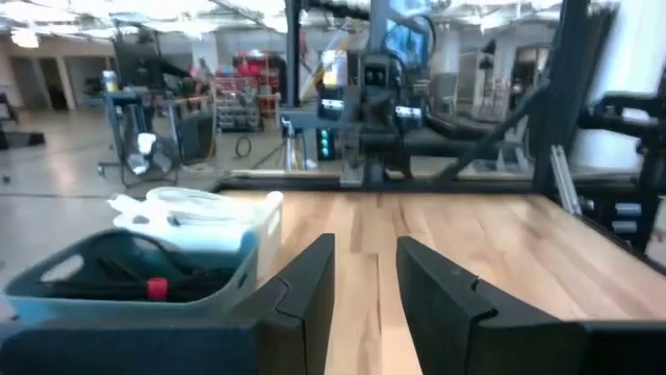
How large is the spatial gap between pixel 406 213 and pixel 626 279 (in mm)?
267

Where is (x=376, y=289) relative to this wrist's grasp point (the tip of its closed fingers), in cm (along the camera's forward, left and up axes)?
(24.7, -3.3, -8.5)

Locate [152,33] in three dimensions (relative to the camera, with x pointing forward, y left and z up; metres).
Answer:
(3.676, 2.020, 1.724)

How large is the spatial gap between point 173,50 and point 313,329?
438.2 cm

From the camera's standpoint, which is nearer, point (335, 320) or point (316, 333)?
point (316, 333)

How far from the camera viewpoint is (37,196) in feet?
9.22

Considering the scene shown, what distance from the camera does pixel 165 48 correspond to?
12.194 ft

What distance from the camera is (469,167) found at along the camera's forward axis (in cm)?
67.5

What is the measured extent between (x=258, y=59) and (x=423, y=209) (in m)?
3.79

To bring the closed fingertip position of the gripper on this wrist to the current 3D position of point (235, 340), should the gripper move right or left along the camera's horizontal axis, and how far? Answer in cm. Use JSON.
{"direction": "left", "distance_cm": 2.1}

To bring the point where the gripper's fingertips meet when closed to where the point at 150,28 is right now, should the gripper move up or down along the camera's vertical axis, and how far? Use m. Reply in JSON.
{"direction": "up", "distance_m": 1.795}

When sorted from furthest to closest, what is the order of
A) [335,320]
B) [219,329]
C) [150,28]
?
[150,28] > [335,320] > [219,329]

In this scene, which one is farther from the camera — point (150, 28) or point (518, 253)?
point (150, 28)

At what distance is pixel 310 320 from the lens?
0.07 metres

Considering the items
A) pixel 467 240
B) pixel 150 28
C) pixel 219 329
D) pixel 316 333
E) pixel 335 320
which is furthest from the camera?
pixel 150 28

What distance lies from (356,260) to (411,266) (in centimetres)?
32.1

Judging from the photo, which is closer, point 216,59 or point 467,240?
point 467,240

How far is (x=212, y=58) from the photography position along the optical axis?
12.437 ft

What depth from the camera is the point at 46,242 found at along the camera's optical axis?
207.9 cm

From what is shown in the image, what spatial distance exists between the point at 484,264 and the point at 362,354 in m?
0.19

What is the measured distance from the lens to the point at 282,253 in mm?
424

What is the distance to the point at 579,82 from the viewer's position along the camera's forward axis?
2.066ft

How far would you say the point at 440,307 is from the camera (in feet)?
0.23

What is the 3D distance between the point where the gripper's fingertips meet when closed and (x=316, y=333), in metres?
0.04

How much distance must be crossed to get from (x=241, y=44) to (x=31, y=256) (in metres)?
2.83

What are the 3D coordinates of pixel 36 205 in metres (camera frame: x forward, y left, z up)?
(2.626, 2.356, -0.121)

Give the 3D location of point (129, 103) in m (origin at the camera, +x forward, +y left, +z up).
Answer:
(3.281, 2.026, 0.852)
